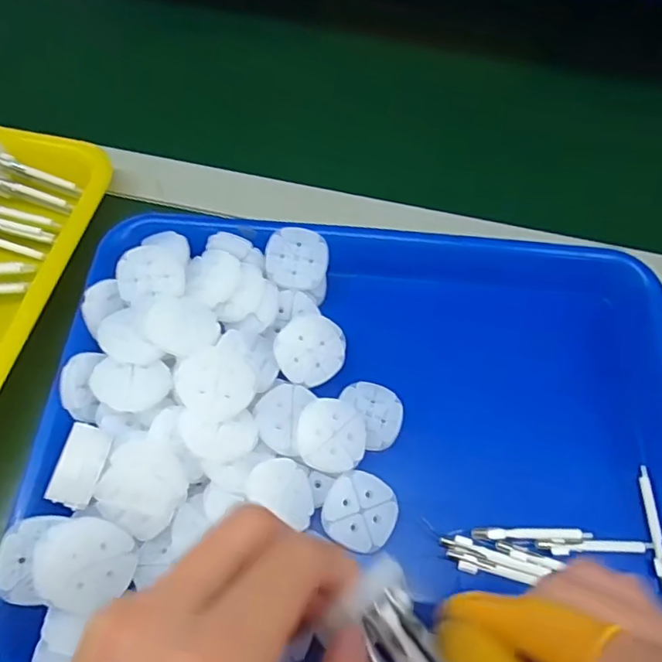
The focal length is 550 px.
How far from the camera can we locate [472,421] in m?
0.329

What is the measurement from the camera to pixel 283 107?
810 millimetres

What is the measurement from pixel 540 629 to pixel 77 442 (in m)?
0.193

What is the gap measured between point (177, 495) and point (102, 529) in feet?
0.113

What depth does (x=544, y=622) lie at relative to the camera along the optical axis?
0.167 metres

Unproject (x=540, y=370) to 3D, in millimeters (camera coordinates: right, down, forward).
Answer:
(124, 24, 327)

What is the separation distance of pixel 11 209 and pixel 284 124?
0.554m

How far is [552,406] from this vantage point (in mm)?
319

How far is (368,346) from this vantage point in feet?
1.107

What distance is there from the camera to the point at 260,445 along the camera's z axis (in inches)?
10.47

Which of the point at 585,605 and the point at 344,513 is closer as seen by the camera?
the point at 585,605

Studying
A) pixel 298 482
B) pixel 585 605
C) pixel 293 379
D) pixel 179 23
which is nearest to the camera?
pixel 585 605

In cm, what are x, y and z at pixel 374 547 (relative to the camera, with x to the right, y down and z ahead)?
(2.1, 10.3, 26.2)

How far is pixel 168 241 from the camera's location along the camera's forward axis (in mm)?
314

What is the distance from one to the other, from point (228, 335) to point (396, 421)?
0.326 feet

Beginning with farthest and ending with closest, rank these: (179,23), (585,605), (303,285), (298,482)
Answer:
1. (179,23)
2. (303,285)
3. (298,482)
4. (585,605)

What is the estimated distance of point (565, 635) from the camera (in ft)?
0.532

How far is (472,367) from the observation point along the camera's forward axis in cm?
33.8

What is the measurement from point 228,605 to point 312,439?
0.118m

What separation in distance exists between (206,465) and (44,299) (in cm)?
13.8

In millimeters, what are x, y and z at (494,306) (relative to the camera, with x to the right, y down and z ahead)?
(101, -15, 340)

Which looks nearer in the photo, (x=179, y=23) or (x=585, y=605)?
(x=585, y=605)

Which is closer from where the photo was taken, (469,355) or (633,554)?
(633,554)
